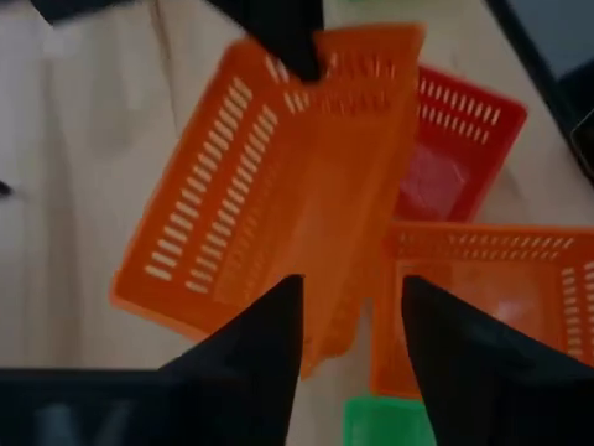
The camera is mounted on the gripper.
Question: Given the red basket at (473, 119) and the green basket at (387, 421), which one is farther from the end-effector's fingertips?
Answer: red basket

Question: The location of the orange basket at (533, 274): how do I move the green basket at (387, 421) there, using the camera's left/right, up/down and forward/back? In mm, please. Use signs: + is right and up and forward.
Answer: +120, +105, +24

